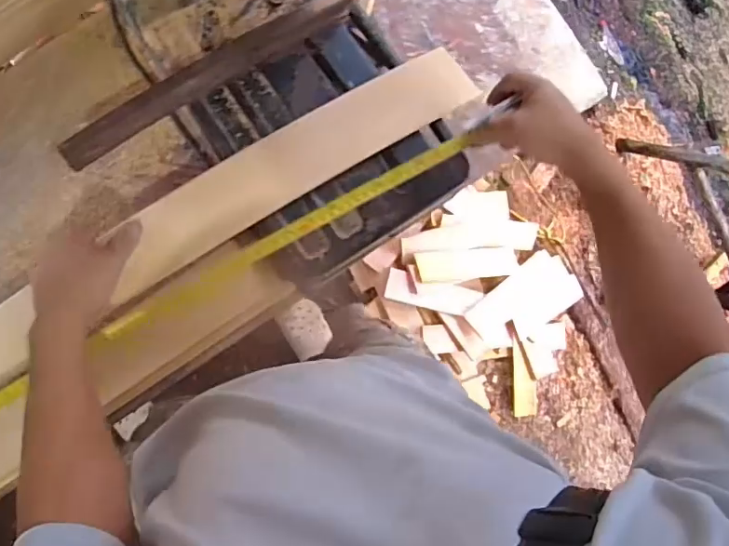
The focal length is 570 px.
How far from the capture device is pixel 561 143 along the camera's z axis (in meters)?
0.493

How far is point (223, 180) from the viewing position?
583 mm

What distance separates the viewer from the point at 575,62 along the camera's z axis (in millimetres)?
767

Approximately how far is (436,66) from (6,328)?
0.566 meters

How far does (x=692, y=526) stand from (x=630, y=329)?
10.94 inches

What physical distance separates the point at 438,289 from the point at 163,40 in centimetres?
94.0

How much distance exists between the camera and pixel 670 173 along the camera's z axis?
1805mm

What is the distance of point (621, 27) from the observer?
181.2 cm

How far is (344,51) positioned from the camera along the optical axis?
647mm

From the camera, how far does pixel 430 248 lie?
1354 mm

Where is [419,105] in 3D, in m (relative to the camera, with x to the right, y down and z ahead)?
(0.067, -0.193, 0.642)

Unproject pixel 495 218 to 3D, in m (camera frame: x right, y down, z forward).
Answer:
(0.334, -0.137, 1.421)

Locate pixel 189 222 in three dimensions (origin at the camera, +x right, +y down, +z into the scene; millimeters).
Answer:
(-180, -53, 574)

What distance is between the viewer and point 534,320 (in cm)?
146.4

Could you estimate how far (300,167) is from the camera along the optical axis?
0.603 metres
